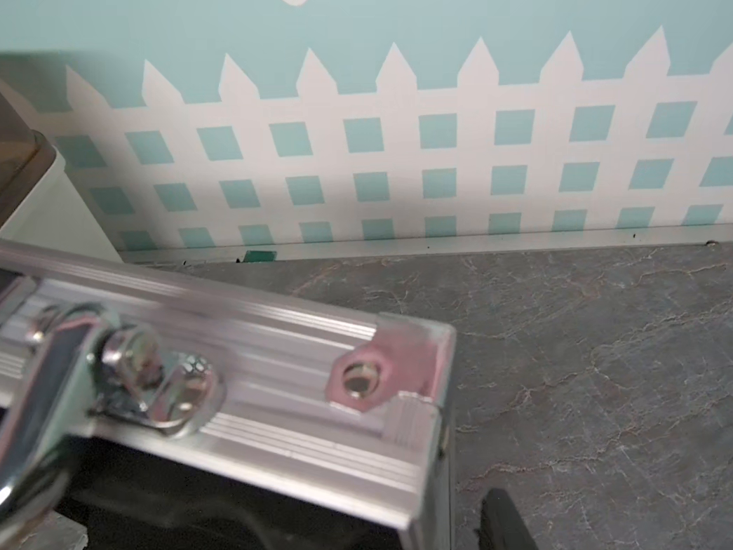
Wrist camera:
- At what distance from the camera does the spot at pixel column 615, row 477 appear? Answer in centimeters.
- 28.5 centimeters
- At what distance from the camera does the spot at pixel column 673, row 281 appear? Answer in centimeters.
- 36.5 centimeters
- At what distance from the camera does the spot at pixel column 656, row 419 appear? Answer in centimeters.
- 30.2 centimeters
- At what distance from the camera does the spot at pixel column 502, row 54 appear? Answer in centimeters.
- 32.8 centimeters
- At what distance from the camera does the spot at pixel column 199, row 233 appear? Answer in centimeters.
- 48.4 centimeters
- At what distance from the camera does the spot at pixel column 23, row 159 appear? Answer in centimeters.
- 31.3 centimeters
